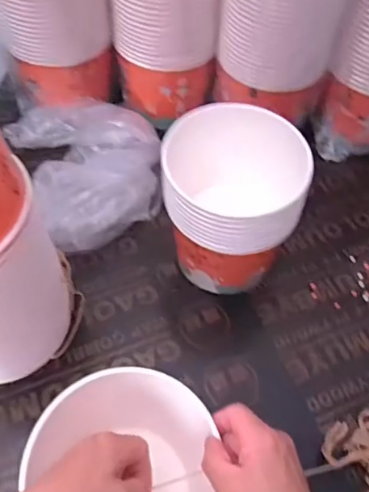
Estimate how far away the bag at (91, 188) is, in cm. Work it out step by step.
Edge pixels: (5, 138), (160, 139)
Actual size: about 22.4 cm
Size in pixels = sqrt((160 - 5)^2 + (139 - 138)^2) = 155 px
Focal length: about 490 px
Distance from the camera = focal length * actual size / size in pixels = 490 * 22.4 / 155 = 70.8 cm
